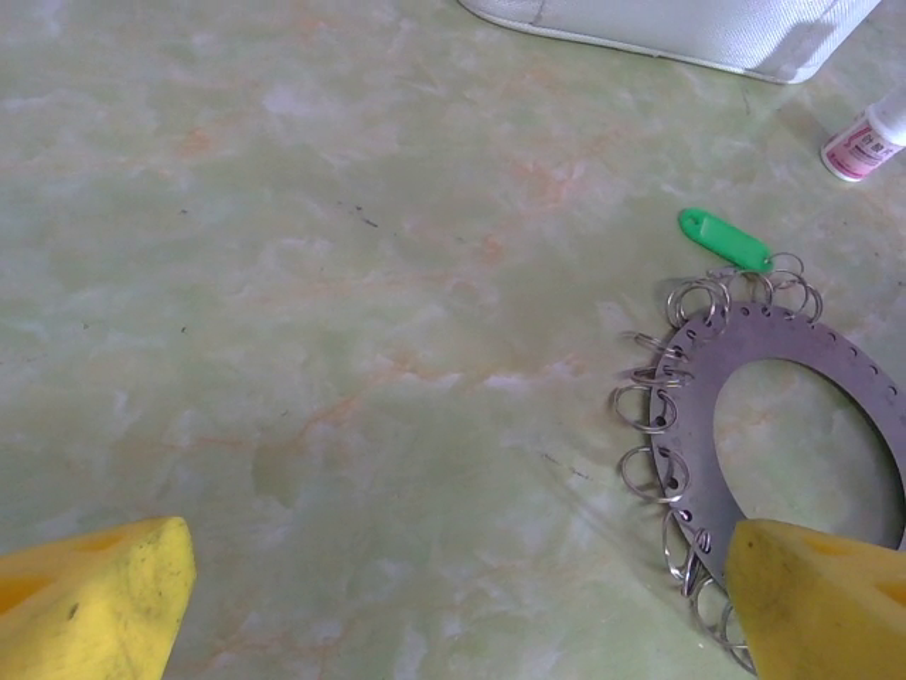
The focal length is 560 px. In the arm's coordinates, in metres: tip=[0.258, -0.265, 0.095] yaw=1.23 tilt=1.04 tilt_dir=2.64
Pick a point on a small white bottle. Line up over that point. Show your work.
Small white bottle: pixel (869, 142)
Spot straight below the gripper: (384, 569)
Error right in the image ≈ 0.238 m
Error up in the image ≈ 0.220 m
Image right, in the arm's axes = (cos(yaw), sin(yaw)) = (cos(1.23), sin(1.23)) = (0.334, 0.942)
Image up, in the arm's axes = (-sin(yaw), cos(yaw)) = (-0.942, 0.334)
Move = error right · image right + error up · image up = 0.238 · (0.334, 0.942) + 0.220 · (-0.942, 0.334) = (-0.128, 0.298) m
New position = tip + move = (0.258, -0.265) + (-0.128, 0.298) = (0.130, 0.033) m
Distance to move = √((-0.128)² + 0.298²) = 0.324 m
Lined up to begin with (within 0.02 m)? 0.324 ≥ 0.02, so no
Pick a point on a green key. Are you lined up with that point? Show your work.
Green key: pixel (700, 225)
Spot straight below the gripper: (384, 569)
Error right in the image ≈ 0.136 m
Error up in the image ≈ 0.156 m
Image right, in the arm's axes = (cos(yaw), sin(yaw)) = (cos(1.23), sin(1.23)) = (0.334, 0.942)
Image up, in the arm's axes = (-sin(yaw), cos(yaw)) = (-0.942, 0.334)
Move = error right · image right + error up · image up = 0.136 · (0.334, 0.942) + 0.156 · (-0.942, 0.334) = (-0.102, 0.180) m
New position = tip + move = (0.258, -0.265) + (-0.102, 0.180) = (0.156, -0.085) m
Distance to move = √((-0.102)² + 0.180²) = 0.207 m
Lined up (within 0.02 m)? 0.207 ≥ 0.02, so no
